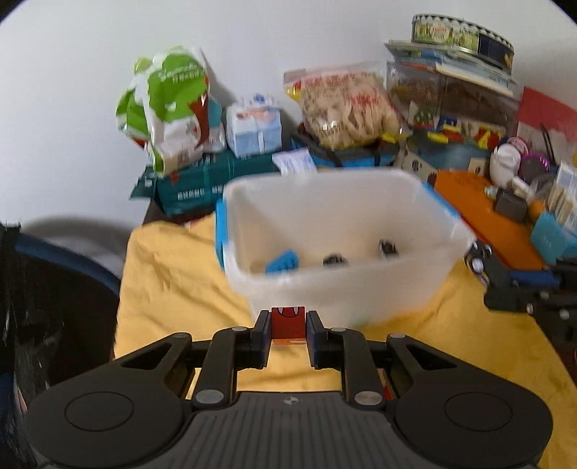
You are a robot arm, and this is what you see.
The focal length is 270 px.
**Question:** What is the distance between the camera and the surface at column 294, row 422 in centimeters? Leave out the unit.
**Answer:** 5.2

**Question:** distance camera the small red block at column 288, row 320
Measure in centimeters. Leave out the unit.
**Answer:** 13.9

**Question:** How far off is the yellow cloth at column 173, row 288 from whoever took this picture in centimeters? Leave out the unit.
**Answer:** 36.5

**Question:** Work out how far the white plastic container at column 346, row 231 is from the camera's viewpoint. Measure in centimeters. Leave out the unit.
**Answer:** 41.9

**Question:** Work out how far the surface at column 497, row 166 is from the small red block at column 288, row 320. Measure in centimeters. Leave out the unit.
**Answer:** 61.8

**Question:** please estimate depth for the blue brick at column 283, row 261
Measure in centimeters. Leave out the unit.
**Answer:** 39.3

